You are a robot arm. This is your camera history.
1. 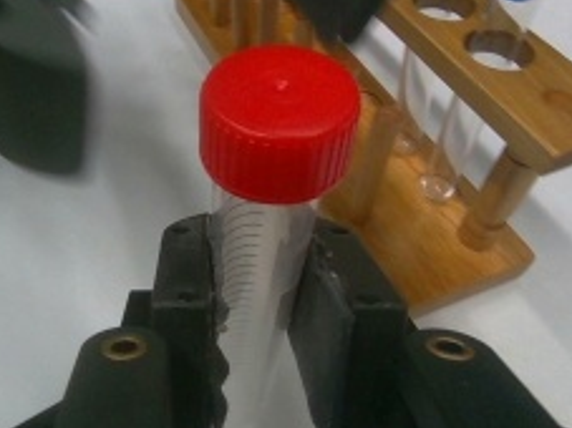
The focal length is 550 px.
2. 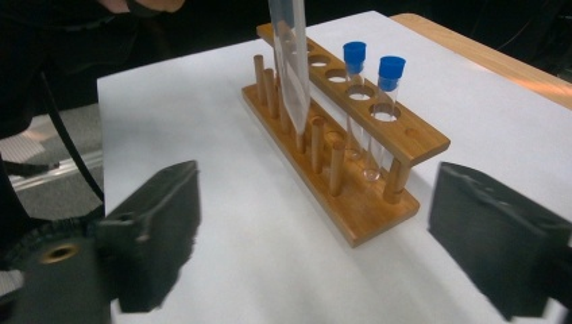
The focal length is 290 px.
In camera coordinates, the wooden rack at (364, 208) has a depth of 9.5 inches.
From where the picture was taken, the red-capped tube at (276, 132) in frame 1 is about 2.2 inches away.
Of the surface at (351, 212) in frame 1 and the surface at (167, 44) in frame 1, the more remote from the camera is the surface at (167, 44) in frame 1.
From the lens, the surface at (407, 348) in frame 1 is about 2.8 inches away.
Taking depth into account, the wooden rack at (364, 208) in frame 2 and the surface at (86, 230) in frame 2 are 11.8 inches apart.
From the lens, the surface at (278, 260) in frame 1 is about 2.9 inches away.
